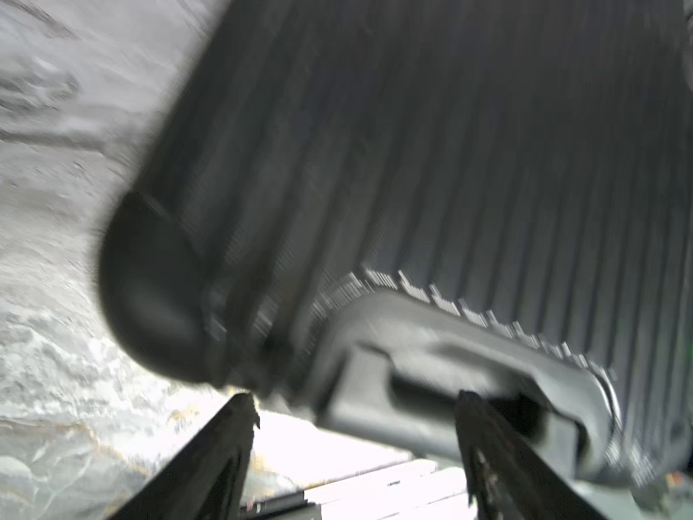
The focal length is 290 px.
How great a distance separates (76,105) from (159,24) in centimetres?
11.9

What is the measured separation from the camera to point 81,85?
0.975 ft

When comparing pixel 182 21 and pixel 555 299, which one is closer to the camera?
pixel 555 299

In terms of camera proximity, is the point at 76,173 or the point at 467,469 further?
the point at 76,173

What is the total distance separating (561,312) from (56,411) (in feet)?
1.340

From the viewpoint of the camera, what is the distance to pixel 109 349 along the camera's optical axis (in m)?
0.286

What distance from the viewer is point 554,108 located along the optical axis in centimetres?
17.1

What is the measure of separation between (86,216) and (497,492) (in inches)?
14.65

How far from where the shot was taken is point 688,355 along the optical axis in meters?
0.204

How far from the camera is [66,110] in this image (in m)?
0.292

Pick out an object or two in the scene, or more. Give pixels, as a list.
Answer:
- top handle (456, 360)

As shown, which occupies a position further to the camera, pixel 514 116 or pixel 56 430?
pixel 56 430

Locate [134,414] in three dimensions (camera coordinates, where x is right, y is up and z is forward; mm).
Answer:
(-199, -135, 288)

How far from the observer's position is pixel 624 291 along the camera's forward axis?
0.182m

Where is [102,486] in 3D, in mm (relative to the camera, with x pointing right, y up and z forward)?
(-218, -190, 278)

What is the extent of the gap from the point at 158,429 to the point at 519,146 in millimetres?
375

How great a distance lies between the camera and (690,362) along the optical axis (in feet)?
0.673

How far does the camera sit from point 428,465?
35.9 cm
